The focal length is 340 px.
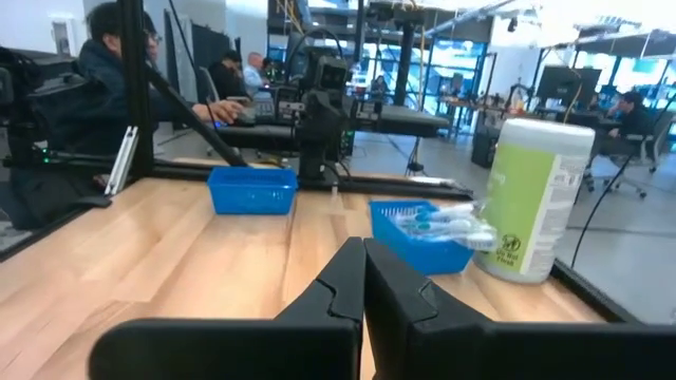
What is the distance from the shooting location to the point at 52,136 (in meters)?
0.734

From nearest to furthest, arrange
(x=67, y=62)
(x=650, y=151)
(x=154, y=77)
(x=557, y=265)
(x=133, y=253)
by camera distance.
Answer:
1. (x=133, y=253)
2. (x=557, y=265)
3. (x=154, y=77)
4. (x=67, y=62)
5. (x=650, y=151)

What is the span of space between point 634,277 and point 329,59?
277.4 centimetres

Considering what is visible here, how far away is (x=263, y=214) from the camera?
0.605 metres

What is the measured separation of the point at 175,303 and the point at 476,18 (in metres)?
5.418

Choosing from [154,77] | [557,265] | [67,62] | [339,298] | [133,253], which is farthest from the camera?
[67,62]

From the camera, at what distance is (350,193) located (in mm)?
761

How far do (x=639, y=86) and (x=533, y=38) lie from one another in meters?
1.451

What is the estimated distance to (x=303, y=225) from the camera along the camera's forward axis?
1.901 feet

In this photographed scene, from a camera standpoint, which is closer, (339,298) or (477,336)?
(477,336)

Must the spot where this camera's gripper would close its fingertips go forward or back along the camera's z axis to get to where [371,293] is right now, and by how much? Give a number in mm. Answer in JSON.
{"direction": "back", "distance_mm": 22}

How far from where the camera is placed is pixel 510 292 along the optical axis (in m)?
0.444

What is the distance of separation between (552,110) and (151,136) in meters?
4.822

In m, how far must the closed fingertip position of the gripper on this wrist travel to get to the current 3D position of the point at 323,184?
0.644

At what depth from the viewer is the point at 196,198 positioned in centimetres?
64.6

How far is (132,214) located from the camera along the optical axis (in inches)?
21.80

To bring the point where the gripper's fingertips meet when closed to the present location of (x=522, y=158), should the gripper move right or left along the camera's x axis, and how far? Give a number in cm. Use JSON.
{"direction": "right", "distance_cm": 22.5}

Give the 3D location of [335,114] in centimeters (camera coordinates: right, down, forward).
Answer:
(0.0, -11.8, 52.6)

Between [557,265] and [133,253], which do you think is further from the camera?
[557,265]

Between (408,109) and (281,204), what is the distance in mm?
883

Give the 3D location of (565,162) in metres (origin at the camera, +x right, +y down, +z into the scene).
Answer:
(0.278, -0.036, 0.410)

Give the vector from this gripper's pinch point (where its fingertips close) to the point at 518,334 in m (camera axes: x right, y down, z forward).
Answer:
(0.008, -0.004, -0.075)

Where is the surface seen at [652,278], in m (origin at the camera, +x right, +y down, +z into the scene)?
(2.147, 0.584, 2.300)

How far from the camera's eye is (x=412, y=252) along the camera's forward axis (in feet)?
1.421

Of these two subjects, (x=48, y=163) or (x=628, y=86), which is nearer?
(x=48, y=163)

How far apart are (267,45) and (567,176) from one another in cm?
483.1

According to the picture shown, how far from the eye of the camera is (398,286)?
0.072 meters
